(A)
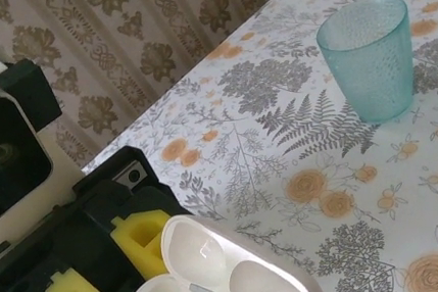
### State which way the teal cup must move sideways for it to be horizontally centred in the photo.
left

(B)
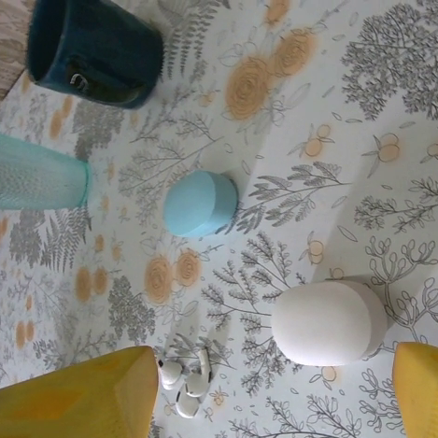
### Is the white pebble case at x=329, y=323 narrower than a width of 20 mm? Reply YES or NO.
NO

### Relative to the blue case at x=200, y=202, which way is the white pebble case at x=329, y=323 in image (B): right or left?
right

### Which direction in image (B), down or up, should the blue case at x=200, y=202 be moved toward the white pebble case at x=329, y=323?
down

